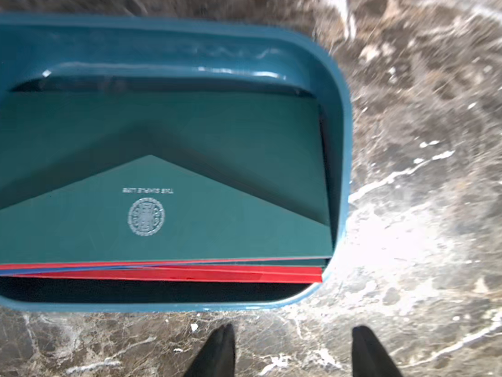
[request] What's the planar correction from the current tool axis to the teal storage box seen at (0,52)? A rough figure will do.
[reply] 17 cm to the left and 6 cm up
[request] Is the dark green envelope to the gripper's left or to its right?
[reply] left
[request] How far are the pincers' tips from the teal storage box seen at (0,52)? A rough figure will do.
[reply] 23 cm
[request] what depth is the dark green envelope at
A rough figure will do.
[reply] 18 cm
